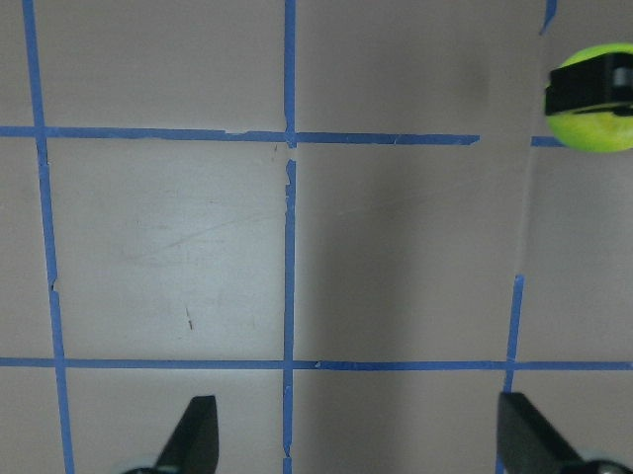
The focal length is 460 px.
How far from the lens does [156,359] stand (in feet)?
1.595

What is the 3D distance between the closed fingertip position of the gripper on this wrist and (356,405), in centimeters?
36.6

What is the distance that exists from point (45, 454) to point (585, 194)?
2.094ft

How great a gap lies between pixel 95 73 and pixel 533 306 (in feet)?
1.620

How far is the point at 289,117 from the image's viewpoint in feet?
1.443

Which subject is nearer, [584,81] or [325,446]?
[584,81]

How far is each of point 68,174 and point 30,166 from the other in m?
0.037

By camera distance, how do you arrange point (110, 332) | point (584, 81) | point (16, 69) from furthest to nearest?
point (110, 332), point (16, 69), point (584, 81)

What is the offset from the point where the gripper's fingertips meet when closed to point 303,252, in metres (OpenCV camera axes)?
(-0.029, -0.044, 0.307)

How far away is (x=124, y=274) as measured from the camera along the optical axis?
0.466 m

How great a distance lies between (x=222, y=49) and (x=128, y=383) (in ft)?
1.168

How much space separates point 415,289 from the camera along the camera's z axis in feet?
1.567

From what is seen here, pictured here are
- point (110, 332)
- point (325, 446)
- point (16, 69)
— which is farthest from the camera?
point (325, 446)

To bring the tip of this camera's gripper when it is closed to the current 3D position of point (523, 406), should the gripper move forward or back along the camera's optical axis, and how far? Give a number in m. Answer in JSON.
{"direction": "back", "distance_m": 0.029}

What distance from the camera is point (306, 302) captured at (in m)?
0.477

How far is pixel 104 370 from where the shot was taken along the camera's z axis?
1.597ft

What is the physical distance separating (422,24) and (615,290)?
13.37 inches

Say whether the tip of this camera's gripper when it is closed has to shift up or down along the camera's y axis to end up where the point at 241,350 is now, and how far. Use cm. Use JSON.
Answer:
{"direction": "down", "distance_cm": 6.1}

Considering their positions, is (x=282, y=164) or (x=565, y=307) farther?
(x=565, y=307)

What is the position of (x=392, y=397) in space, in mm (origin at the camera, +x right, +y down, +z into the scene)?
(80, 174, 502)

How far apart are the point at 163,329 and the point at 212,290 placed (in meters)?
0.067

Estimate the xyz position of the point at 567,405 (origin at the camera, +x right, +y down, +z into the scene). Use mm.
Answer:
(276, 186, 509)

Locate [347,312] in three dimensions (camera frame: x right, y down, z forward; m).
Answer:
(0.030, 0.077, 0.481)

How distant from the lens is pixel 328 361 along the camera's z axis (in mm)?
491

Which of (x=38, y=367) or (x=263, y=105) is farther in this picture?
(x=38, y=367)

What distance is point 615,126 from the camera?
0.369m

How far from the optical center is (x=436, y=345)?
0.491 meters
